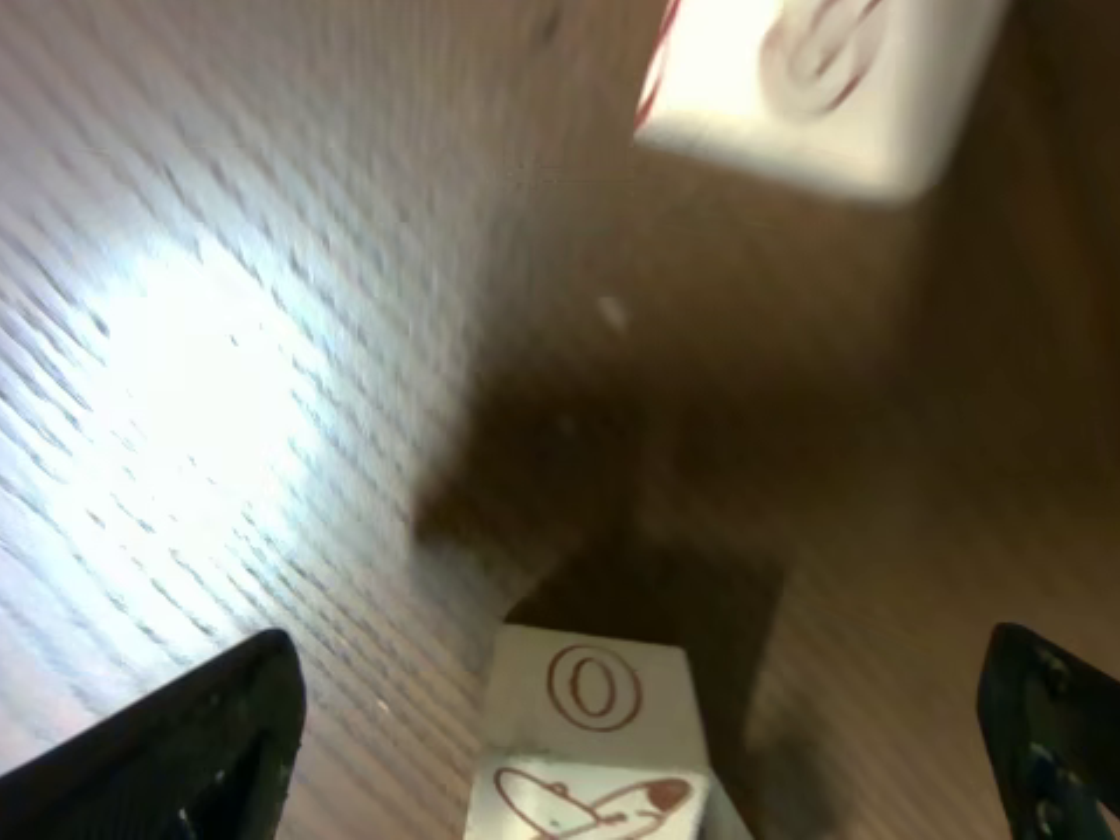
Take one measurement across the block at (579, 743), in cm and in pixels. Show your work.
Real span ≈ 3.0 cm
Endpoints: (483, 731), (708, 761)
Span in the image = √((708 − 483)² + (761 − 731)²) = 227 px
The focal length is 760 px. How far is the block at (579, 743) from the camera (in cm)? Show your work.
Distance = focal length × real span ÷ span in the image = 760 × 3.0 ÷ 227 = 10.0 cm
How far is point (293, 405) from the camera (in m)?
0.111
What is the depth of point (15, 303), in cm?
10.5
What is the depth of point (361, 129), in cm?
10.2
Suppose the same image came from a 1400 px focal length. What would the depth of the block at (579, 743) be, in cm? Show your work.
Distance = focal length × real span ÷ span in the image = 1400 × 3.0 ÷ 227 = 18.5 cm
